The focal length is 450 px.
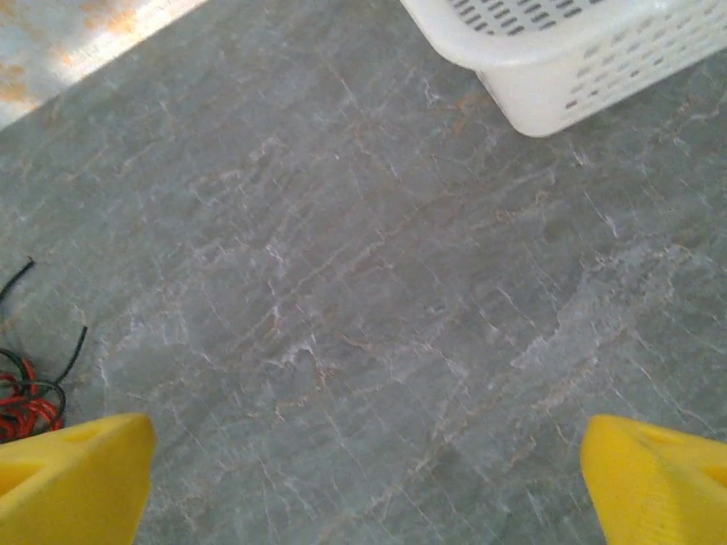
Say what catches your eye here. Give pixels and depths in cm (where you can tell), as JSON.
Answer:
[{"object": "cables", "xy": [25, 397]}, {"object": "white basket", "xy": [534, 97], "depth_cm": 19.7}]

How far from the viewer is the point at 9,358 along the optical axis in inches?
13.33

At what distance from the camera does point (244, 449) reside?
246mm

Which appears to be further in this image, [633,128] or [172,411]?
[172,411]

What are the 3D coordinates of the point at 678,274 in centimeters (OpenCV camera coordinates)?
(14.2, 0.2, 20.2)

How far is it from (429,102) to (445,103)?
11mm

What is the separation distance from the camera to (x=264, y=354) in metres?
0.263

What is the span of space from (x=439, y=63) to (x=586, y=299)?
18.3cm

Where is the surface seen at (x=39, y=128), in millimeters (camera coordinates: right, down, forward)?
(-336, -143, 449)

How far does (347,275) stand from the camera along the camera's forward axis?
26.2 centimetres

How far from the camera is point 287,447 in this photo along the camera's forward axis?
23.7cm

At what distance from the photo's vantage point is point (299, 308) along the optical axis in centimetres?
26.5

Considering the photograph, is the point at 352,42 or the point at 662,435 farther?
the point at 352,42

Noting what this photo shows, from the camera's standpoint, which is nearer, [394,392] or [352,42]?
[394,392]

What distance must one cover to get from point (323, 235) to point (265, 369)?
88 mm

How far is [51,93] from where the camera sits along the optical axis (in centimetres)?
46.0

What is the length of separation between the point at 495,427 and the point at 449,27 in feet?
0.560

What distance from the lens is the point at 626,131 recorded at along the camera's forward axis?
23.4 centimetres
